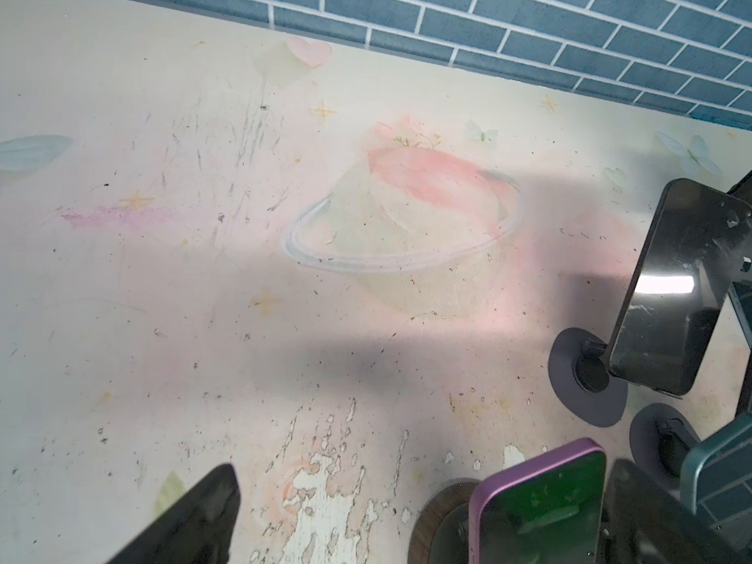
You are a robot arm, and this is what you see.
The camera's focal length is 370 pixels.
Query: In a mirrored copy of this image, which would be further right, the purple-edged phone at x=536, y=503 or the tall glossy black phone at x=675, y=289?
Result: The purple-edged phone.
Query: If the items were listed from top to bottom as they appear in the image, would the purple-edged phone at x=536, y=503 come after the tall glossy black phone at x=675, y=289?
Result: Yes.
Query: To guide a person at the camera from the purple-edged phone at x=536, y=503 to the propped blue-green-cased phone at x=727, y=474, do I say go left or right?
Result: Right.
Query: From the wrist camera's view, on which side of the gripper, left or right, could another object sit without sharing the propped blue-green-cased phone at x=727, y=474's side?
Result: Left.
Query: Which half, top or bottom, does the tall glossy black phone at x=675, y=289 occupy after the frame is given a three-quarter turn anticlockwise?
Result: Bottom.
